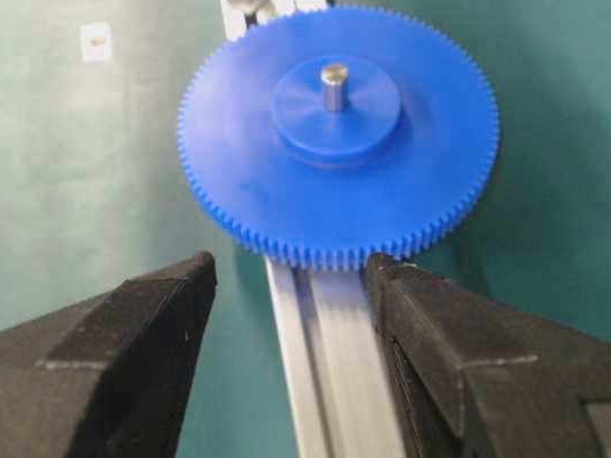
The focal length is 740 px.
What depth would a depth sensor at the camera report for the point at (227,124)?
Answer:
35.1 cm
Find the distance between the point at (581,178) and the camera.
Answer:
38.7 cm
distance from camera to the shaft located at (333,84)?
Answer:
32.5 cm
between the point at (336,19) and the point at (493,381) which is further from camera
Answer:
the point at (336,19)
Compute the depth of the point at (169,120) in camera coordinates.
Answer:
42.3 cm
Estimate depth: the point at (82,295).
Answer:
36.6 cm
